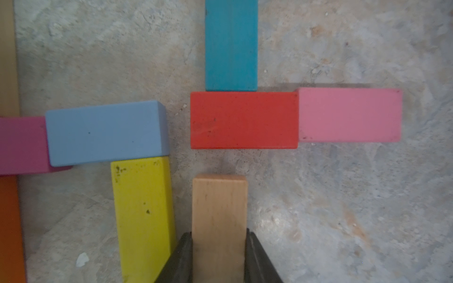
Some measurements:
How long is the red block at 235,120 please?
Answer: 5.7 cm
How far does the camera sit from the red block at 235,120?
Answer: 8.3 cm
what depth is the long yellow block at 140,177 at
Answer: 8.4 cm
